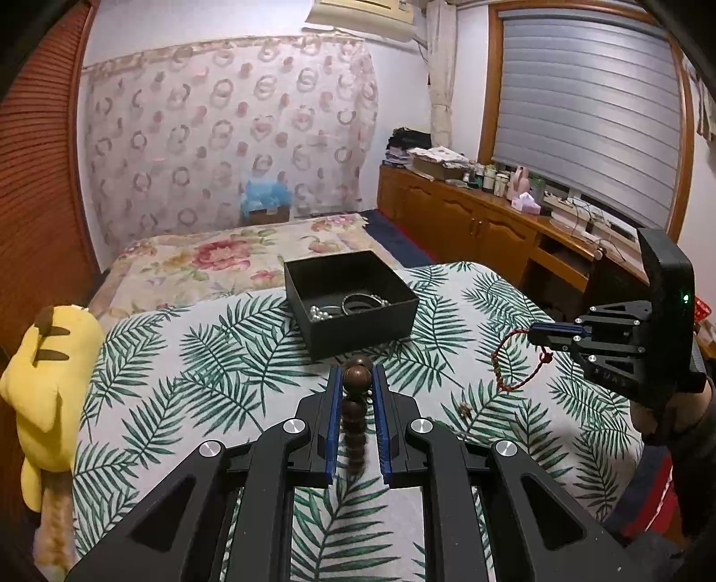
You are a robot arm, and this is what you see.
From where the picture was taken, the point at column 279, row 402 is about 25 cm away.
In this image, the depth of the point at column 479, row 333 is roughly 35 cm.
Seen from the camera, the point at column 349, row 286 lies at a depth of 40 cm.
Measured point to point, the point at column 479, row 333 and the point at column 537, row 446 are 18 cm apart.
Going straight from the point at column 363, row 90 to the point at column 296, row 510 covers 244 cm.
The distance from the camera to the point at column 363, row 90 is 172 cm.
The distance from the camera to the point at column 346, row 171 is 208 cm.
